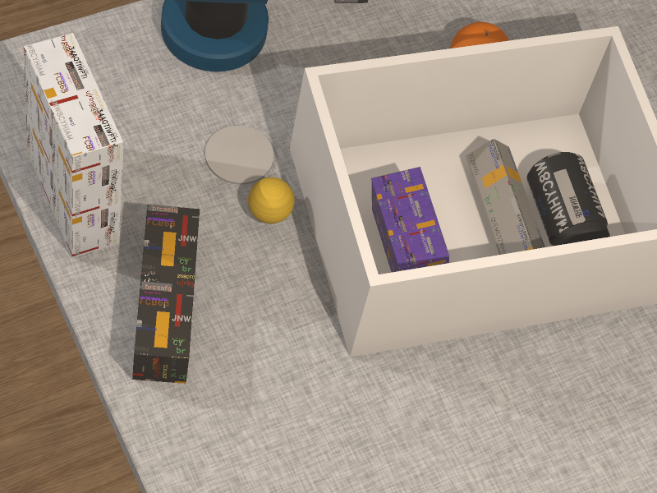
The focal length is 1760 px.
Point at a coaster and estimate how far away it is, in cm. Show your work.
Pixel: (239, 154)
Edges: (205, 155), (273, 155)
Span in pixels = 273 - 205 = 68 px
True span: about 8.4 cm
Depth = focal length * true span / span in pixels = 1760 * 8.4 / 68 = 217.4 cm
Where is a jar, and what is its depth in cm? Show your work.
Pixel: (567, 199)
Edges: (538, 210), (595, 190)
Span in pixels = sqrt((595 - 538)^2 + (210 - 190)^2) = 60 px
True span: about 7.4 cm
Depth = focal length * true span / span in pixels = 1760 * 7.4 / 60 = 217.1 cm
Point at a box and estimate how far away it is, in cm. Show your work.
Pixel: (166, 294)
Edges: (159, 381), (174, 207)
Span in pixels = sqrt((174 - 159)^2 + (381 - 207)^2) = 175 px
True span: about 20.8 cm
Depth = focal length * true span / span in pixels = 1760 * 20.8 / 175 = 209.2 cm
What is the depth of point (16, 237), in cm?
317.9
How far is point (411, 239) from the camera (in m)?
2.080
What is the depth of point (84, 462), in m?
2.973
